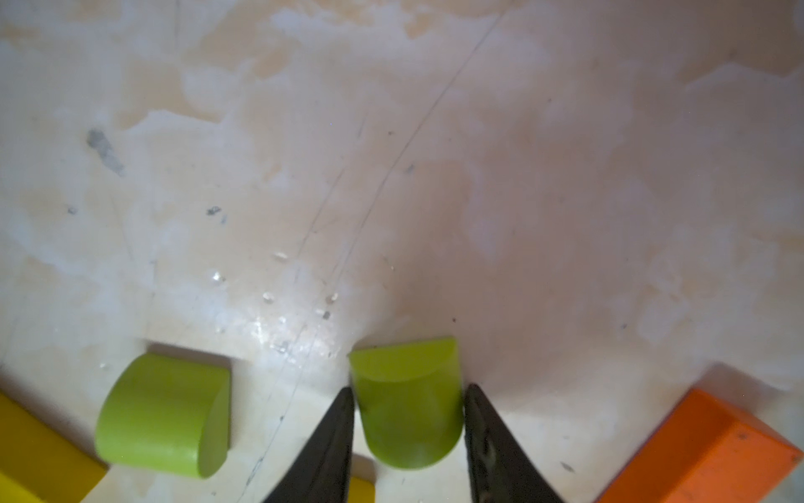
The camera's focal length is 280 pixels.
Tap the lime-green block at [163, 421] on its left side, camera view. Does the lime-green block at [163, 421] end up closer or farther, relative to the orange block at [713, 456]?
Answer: closer
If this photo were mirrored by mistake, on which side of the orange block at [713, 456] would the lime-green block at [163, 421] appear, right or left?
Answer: right
